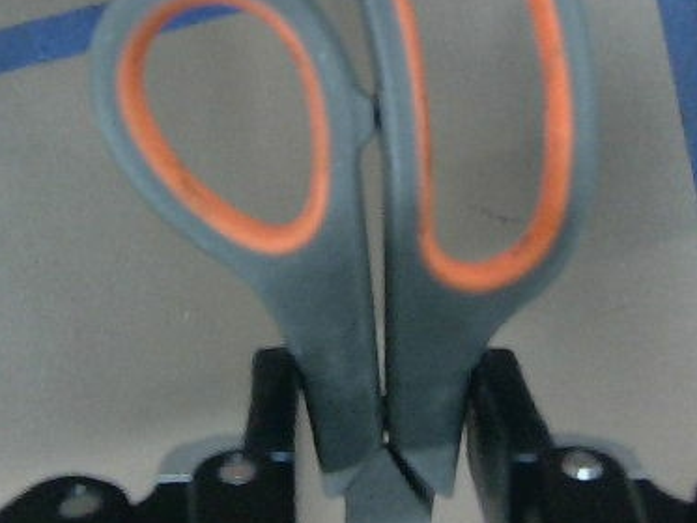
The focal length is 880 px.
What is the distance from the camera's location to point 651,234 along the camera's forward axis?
0.697 feet

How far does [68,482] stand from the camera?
0.110 m

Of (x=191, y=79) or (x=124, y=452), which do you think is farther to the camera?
(x=124, y=452)

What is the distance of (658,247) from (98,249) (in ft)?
0.443

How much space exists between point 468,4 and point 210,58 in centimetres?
6.1

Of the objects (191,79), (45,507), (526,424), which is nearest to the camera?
(45,507)

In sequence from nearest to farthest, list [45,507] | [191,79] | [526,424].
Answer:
[45,507]
[526,424]
[191,79]

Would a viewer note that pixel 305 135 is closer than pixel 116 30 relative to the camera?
No

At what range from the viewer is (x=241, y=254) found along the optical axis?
14.3cm

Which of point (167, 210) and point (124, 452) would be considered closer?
point (167, 210)

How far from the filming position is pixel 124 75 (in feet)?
0.461

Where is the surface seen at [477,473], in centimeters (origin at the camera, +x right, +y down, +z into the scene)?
(2.2, 3.7, 15.6)

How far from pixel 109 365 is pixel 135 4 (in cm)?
10.6

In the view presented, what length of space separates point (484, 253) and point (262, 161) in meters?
0.058

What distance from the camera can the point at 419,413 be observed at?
0.499 feet

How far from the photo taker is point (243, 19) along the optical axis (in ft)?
0.643

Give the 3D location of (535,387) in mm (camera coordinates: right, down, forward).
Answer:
(46, 31, 221)

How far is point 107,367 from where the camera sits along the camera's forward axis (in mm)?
216

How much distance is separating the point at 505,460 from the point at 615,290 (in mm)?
100

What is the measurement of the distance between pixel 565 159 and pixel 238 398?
106mm

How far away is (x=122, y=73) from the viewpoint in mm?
140

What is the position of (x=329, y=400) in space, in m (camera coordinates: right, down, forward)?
(-0.003, 0.024, 0.151)

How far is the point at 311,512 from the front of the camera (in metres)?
0.171
